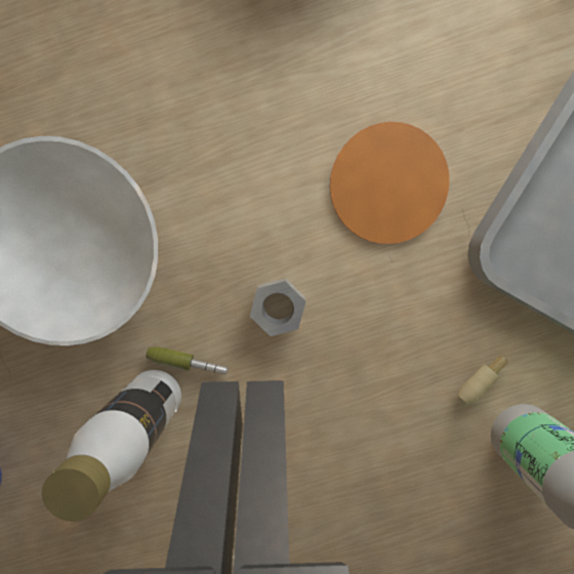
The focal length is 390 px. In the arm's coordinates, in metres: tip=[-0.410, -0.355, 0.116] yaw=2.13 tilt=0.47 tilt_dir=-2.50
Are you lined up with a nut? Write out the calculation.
Nut: pixel (278, 323)
Spot straight below the gripper: (273, 296)
Gap right in the picture ≈ 0.004 m
Gap up in the picture ≈ -0.019 m
Picture right, in the arm's axes = (cos(yaw), sin(yaw)) = (cos(2.13), sin(2.13)) = (-0.531, 0.848)
Picture up, in the arm's axes = (-sin(yaw), cos(yaw)) = (-0.848, -0.531)
Move = gap right × picture right + gap up × picture up = 0.004 × (-0.531, 0.848) + (-0.019) × (-0.848, -0.531) = (0.014, 0.013) m
New position = tip + move = (-0.410, -0.355) + (0.014, 0.013) = (-0.396, -0.342) m
Length of the move = √(0.014² + 0.013²) = 0.019 m
Lined up (within 0.02 m)? 0.019 < 0.02, so yes
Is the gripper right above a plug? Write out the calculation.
Plug: pixel (180, 360)
Spot straight below the gripper: (273, 296)
Gap right in the picture ≈ -0.074 m
Gap up in the picture ≈ -0.049 m
Picture right, in the arm's axes = (cos(yaw), sin(yaw)) = (cos(2.13), sin(2.13)) = (-0.531, 0.848)
Picture up, in the arm's axes = (-sin(yaw), cos(yaw)) = (-0.848, -0.531)
Move = gap right × picture right + gap up × picture up = -0.074 × (-0.531, 0.848) + (-0.049) × (-0.848, -0.531) = (0.081, -0.037) m
New position = tip + move = (-0.410, -0.355) + (0.081, -0.037) = (-0.329, -0.392) m
Length of the move = √(0.081² + (-0.037)²) = 0.089 m
Lined up (within 0.02 m)? 0.089 ≥ 0.02, so no
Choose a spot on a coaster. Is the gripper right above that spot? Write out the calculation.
Coaster: pixel (390, 182)
Spot straight below the gripper: (273, 296)
Gap right in the picture ≈ 0.090 m
Gap up in the picture ≈ 0.089 m
Picture right, in the arm's axes = (cos(yaw), sin(yaw)) = (cos(2.13), sin(2.13)) = (-0.531, 0.848)
Picture up, in the arm's axes = (-sin(yaw), cos(yaw)) = (-0.848, -0.531)
Move = gap right × picture right + gap up × picture up = 0.090 × (-0.531, 0.848) + 0.089 × (-0.848, -0.531) = (-0.123, 0.029) m
New position = tip + move = (-0.410, -0.355) + (-0.123, 0.029) = (-0.533, -0.326) m
Length of the move = √((-0.123)² + 0.029²) = 0.126 m
Lined up (within 0.02 m)? 0.126 ≥ 0.02, so no
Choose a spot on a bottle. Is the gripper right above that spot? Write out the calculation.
Bottle: pixel (112, 446)
Spot straight below the gripper: (273, 296)
Gap right in the picture ≈ -0.090 m
Gap up in the picture ≈ -0.071 m
Picture right, in the arm's axes = (cos(yaw), sin(yaw)) = (cos(2.13), sin(2.13)) = (-0.531, 0.848)
Picture up, in the arm's axes = (-sin(yaw), cos(yaw)) = (-0.848, -0.531)
Move = gap right × picture right + gap up × picture up = -0.090 × (-0.531, 0.848) + (-0.071) × (-0.848, -0.531) = (0.108, -0.039) m
New position = tip + move = (-0.410, -0.355) + (0.108, -0.039) = (-0.302, -0.394) m
Length of the move = √(0.108² + (-0.039)²) = 0.115 m
Lined up (within 0.02 m)? 0.115 ≥ 0.02, so no
